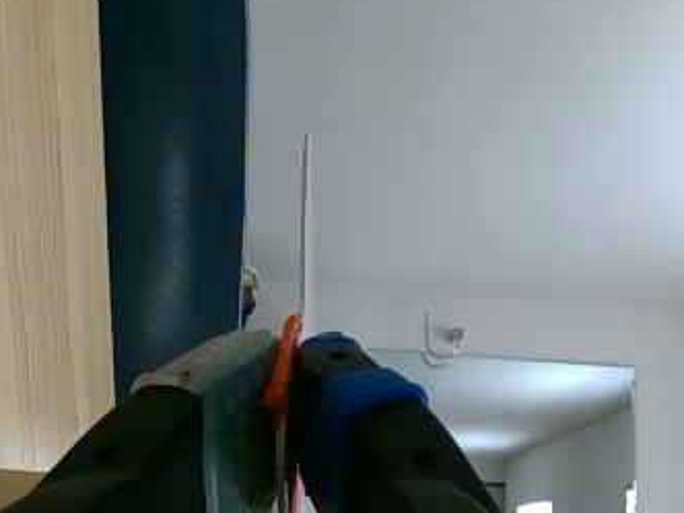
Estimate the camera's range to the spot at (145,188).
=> 58 cm.
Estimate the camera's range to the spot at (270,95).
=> 179 cm.
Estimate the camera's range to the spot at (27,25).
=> 41 cm.
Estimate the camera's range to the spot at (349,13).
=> 152 cm.
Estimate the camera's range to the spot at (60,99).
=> 45 cm.
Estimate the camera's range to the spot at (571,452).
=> 295 cm.
